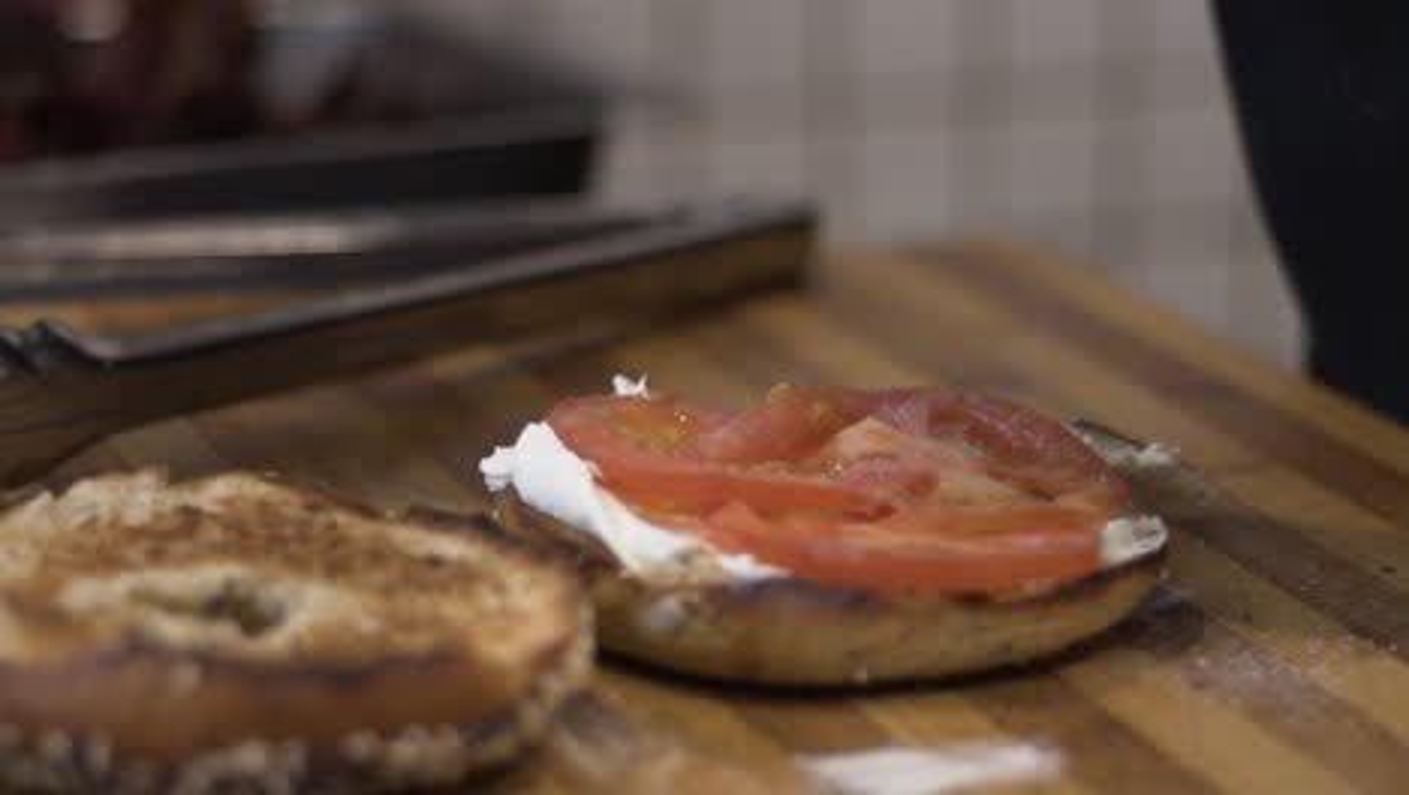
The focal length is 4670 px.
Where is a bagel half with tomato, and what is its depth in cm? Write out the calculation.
Pixel: (832, 531)
Opposite edges: (495, 501), (1163, 555)
Span in the image = sqrt((1163 - 495)^2 + (555 - 501)^2) = 670 px
True span: about 10.8 cm
Depth = focal length * true span / span in the image = 4670 * 10.8 / 670 = 75.3 cm
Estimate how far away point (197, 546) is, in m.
0.73
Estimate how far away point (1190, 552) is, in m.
0.82
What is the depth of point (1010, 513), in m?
0.76
